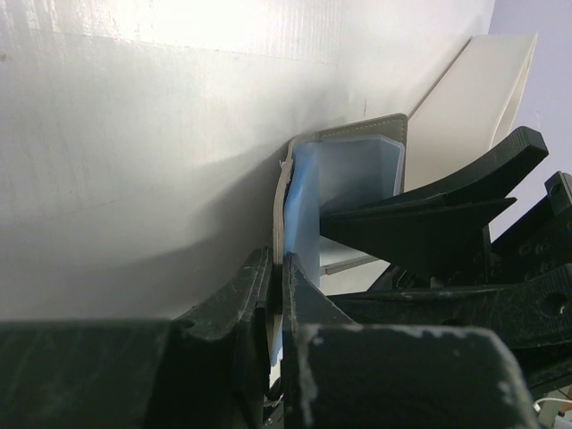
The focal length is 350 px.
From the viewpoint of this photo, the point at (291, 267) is 0.12 metres away.
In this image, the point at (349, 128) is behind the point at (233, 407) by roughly 0.15 metres.
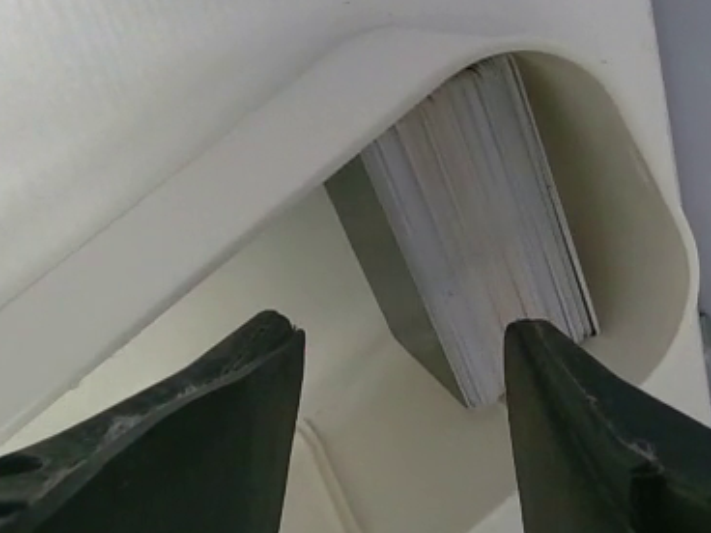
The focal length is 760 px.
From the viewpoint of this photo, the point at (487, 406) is 0.21 metres away.
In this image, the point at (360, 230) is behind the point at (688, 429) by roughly 0.13 metres.
